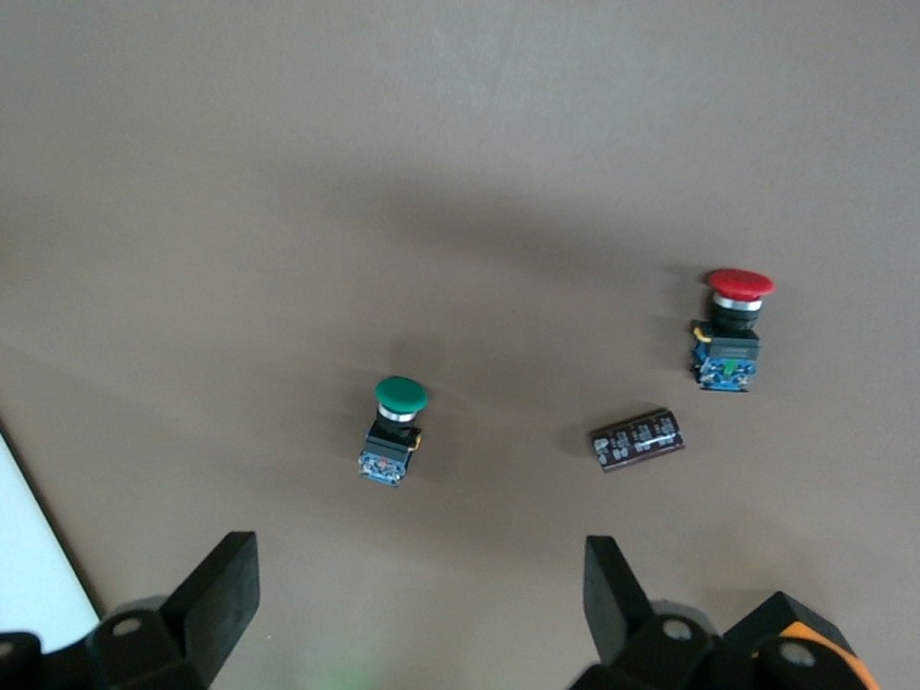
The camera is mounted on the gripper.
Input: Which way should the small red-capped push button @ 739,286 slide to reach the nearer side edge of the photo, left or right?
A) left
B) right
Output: B) right
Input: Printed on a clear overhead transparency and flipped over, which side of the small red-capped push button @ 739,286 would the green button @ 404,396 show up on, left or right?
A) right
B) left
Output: A) right
